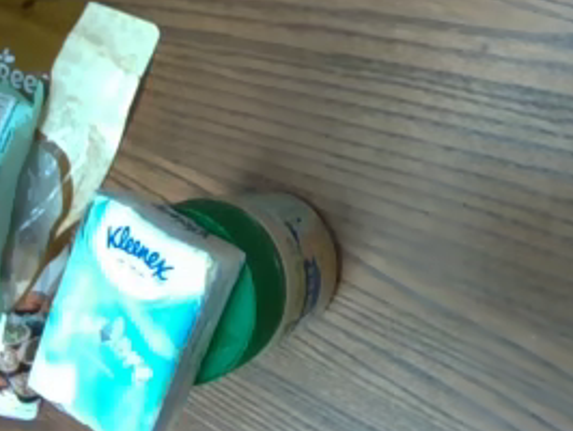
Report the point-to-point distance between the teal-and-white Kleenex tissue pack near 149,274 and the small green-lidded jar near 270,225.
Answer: Measured in 3D, the distance from the teal-and-white Kleenex tissue pack near 149,274 to the small green-lidded jar near 270,225 is 2.4in.
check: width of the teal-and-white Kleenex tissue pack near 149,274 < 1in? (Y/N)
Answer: N
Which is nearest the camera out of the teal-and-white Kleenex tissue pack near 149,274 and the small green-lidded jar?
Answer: The teal-and-white Kleenex tissue pack near 149,274 and the small green-lidded jar differ in depth, and the closer of them is the teal-and-white Kleenex tissue pack.
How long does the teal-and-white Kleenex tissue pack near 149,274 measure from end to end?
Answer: The object referred to as the teal-and-white Kleenex tissue pack near 149,274 is roughly 3.0in long.
